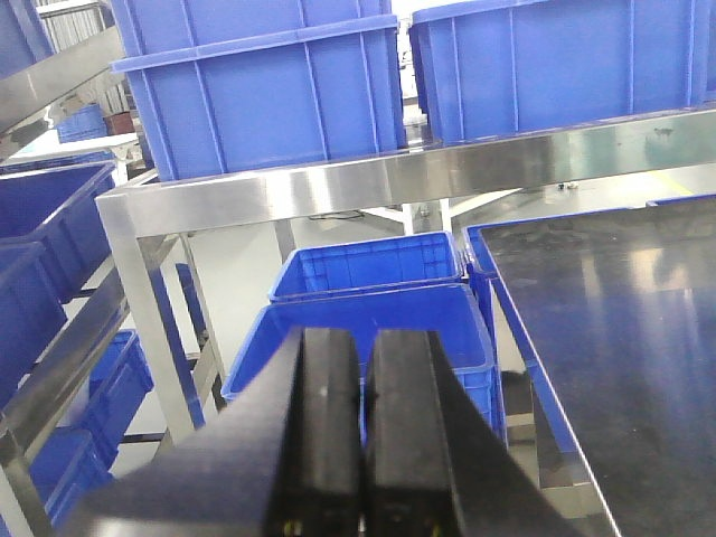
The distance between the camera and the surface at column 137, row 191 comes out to 66.6 cm.
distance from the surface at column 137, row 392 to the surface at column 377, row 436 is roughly 141.5 cm
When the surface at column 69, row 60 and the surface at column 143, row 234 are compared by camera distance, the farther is the surface at column 69, row 60.
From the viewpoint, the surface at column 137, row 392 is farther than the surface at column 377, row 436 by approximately 127.5 cm.
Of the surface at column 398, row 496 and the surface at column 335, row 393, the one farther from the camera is the surface at column 335, row 393.
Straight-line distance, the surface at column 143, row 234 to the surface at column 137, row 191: 5.4 cm.
